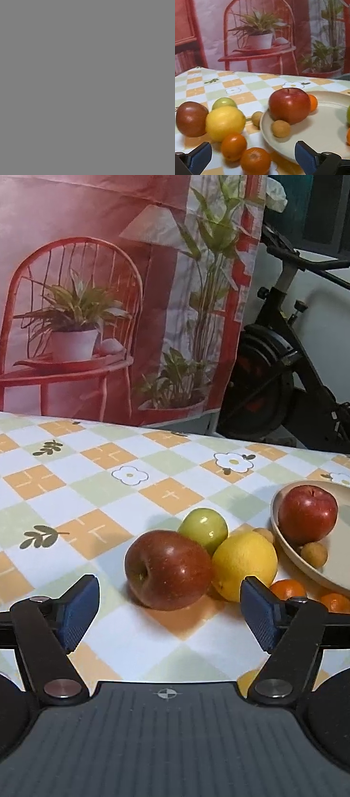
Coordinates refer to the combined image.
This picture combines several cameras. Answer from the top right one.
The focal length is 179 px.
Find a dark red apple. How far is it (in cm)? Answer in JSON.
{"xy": [191, 119], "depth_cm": 27.7}
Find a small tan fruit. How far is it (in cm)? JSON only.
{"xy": [280, 128], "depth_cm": 25.9}
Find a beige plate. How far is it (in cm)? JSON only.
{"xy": [323, 139], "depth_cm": 25.3}
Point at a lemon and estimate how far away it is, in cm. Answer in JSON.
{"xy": [225, 123], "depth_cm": 25.8}
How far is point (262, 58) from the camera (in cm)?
100.6
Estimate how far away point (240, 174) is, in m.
0.223
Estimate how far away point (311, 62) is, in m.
1.096
